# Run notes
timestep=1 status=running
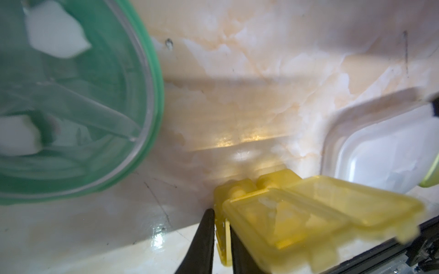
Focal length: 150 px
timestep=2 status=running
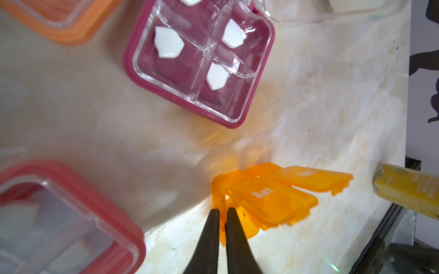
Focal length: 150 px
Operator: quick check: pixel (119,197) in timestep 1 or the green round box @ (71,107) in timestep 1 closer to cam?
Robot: Going with the green round box @ (71,107) in timestep 1.
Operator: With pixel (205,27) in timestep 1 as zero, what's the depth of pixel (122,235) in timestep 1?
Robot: Looks like 0.8 in.
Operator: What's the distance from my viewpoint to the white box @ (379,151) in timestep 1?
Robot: The camera is 3.8 in from the white box @ (379,151) in timestep 1.
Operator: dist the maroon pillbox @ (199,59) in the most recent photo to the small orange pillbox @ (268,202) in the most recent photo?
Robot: About 3.2 in apart.
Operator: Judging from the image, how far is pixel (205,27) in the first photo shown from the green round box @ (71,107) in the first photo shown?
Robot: About 2.2 in, straight-line.
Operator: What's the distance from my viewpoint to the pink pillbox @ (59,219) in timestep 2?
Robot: The camera is 2.8 in from the pink pillbox @ (59,219) in timestep 2.
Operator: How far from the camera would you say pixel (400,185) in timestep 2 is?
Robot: It's about 9.0 in away.
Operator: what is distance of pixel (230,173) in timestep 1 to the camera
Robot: Looks like 3.6 in.
